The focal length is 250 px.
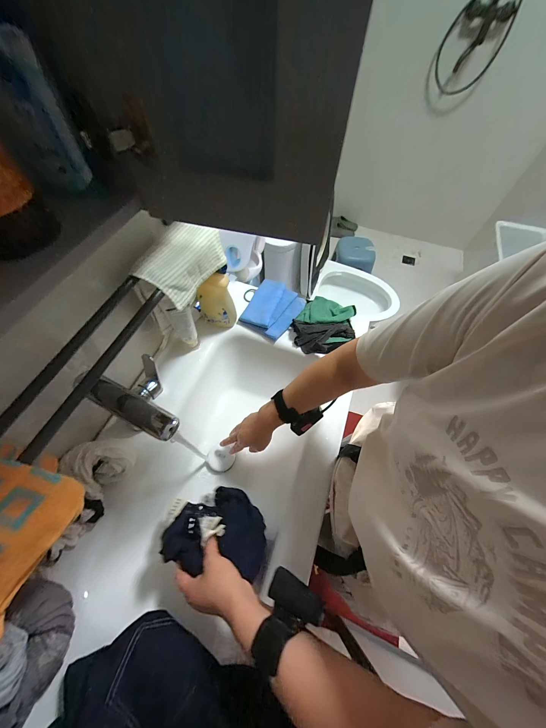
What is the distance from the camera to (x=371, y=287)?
126.5cm

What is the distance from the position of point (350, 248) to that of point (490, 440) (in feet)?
4.833

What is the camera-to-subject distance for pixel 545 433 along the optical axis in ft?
0.540

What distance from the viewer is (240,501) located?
1.574 feet

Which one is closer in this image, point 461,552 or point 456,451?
point 461,552

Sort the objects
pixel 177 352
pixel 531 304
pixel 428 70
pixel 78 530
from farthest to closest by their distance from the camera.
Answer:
1. pixel 428 70
2. pixel 177 352
3. pixel 78 530
4. pixel 531 304

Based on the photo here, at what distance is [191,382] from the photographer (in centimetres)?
65.0

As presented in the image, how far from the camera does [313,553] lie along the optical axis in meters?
0.486

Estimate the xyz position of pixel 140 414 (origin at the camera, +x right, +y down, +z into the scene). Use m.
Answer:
(-0.193, 0.073, 0.370)

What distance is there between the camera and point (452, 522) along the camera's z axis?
0.200 m

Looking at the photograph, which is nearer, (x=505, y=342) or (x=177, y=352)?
(x=505, y=342)

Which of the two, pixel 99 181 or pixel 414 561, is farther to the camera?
pixel 99 181

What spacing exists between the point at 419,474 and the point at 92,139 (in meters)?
0.445

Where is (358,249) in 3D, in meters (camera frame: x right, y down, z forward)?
(0.489, -0.653, 1.449)

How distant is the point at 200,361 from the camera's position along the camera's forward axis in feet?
2.091

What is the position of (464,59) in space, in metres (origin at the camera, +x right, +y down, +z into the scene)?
(0.795, -1.267, 1.055)

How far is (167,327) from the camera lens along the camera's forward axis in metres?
0.541

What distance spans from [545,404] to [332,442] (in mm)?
443

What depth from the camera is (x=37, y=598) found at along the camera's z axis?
1.164 ft

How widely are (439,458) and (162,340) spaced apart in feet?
1.751

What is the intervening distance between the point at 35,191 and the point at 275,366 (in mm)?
501

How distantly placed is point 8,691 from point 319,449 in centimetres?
53.8

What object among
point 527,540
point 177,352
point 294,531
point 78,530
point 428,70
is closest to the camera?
point 527,540
